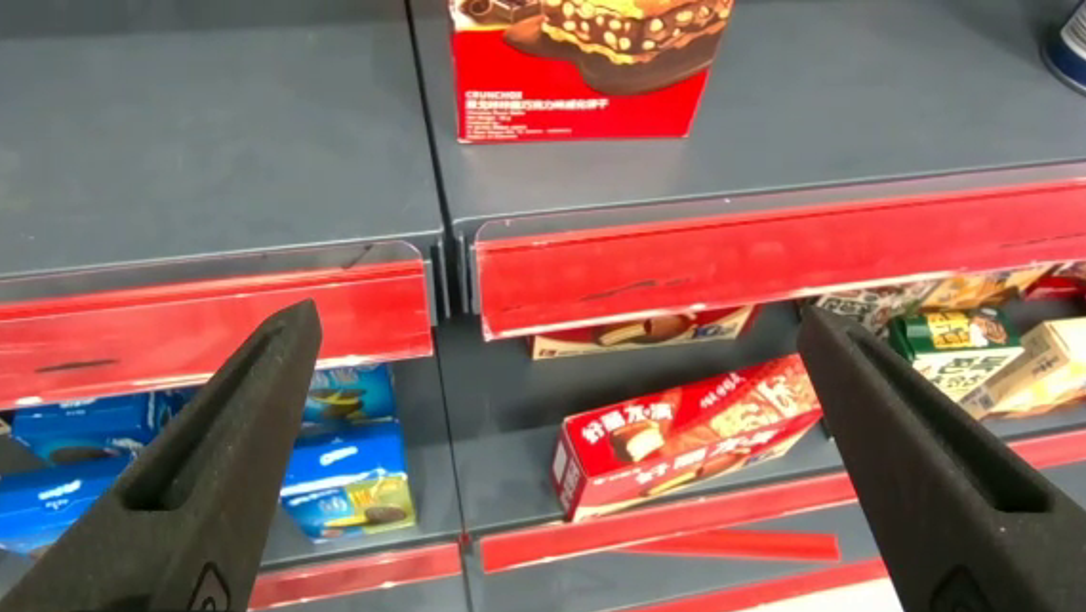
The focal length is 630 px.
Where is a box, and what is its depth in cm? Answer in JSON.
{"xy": [574, 67], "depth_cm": 23.3}
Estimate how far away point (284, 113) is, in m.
0.26
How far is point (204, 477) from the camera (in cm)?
8.3
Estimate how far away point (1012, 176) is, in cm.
27.1
